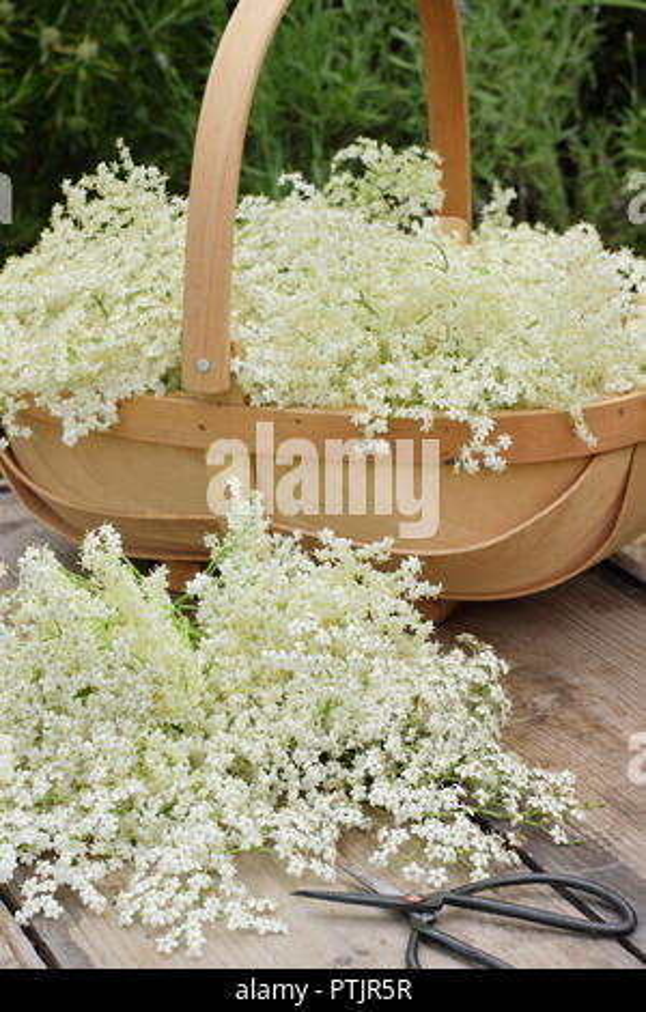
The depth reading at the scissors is 1.16 m.
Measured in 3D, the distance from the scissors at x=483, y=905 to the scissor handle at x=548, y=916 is 0.03 m.
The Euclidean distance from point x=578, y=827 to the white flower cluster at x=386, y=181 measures 0.49 m.
